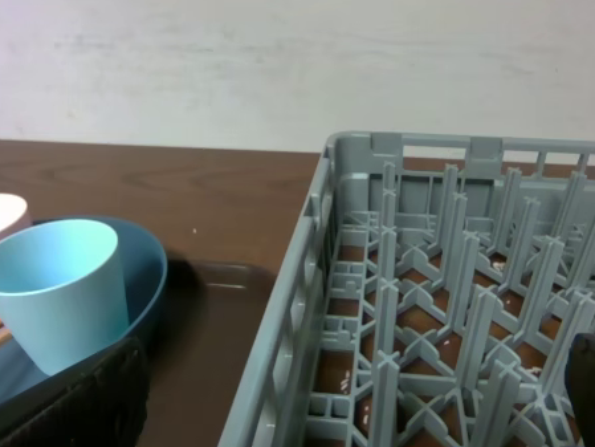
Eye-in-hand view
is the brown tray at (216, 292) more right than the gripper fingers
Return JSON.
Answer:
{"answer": false}
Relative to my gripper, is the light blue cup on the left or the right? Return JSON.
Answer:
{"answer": "left"}
